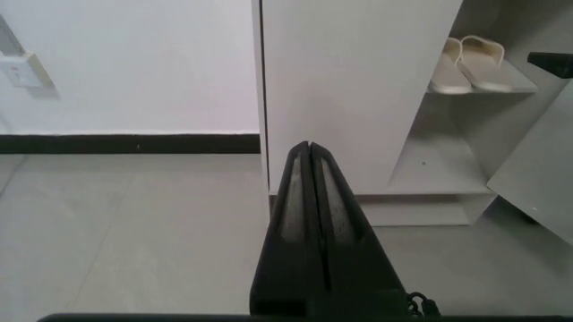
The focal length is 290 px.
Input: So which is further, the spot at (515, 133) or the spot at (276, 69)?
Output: the spot at (515, 133)
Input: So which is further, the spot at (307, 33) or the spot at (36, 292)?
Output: the spot at (36, 292)
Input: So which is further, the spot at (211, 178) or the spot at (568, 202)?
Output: the spot at (211, 178)
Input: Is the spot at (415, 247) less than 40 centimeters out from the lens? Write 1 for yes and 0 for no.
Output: 0
